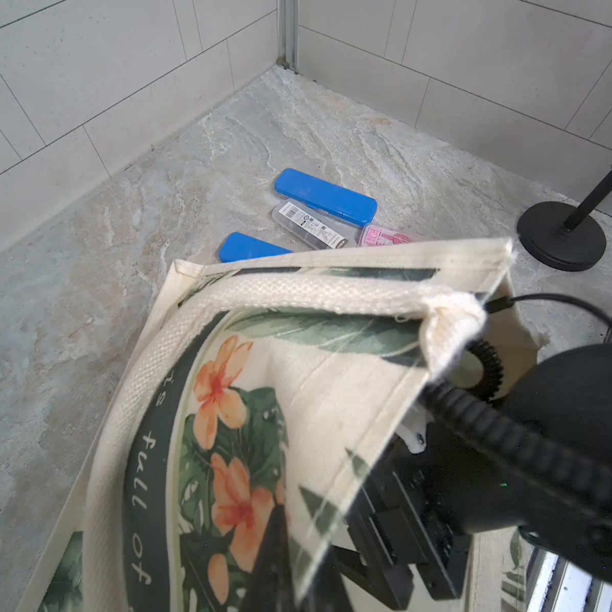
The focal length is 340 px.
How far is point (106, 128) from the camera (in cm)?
52.4
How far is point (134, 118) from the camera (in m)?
0.550
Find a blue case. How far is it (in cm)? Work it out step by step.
Position in the image: (342, 202)
Opposite edges: (277, 179), (374, 215)
Apparent size = √((374 - 277)² + (215 - 179)²) = 103 px
Real size ≈ 16.1 cm
Distance = focal length · real size / apparent size = 340 · 16.1 / 103 = 53.1 cm
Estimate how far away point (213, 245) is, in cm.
48.9
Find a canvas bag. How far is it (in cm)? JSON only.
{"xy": [257, 345], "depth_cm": 12.7}
